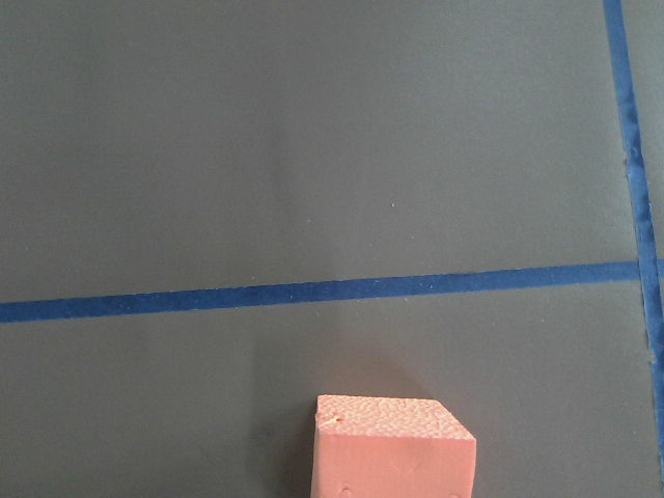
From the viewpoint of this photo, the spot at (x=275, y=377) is 0.236m away.
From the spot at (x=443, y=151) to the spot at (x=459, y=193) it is 0.023m.
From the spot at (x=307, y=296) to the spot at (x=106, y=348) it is 0.101m.
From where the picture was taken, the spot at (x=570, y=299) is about 0.244m away.
